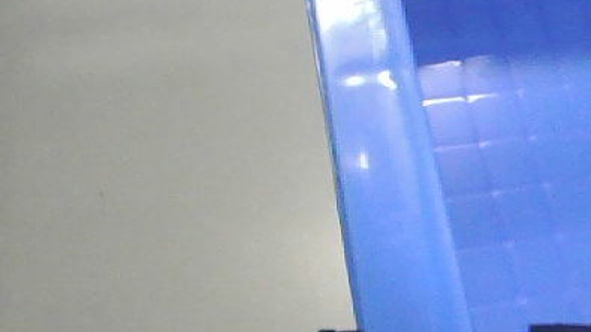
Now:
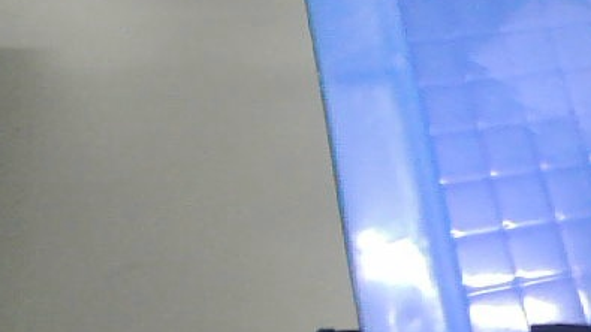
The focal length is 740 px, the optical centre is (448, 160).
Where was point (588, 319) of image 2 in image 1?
[586, 321]
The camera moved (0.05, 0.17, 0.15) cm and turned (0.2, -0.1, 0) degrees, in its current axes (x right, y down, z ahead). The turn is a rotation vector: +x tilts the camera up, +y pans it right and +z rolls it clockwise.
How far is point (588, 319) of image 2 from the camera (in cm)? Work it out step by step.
In image 1: (586, 321)
Lens distortion: small
Without the rotation = (586, 321) rotated by (-0.2, 0.1, 0) degrees = (587, 324)
Disparity in y = 324 - 319 = 5 px, too small to triangulate
Depth by eye ~ 24.5 cm
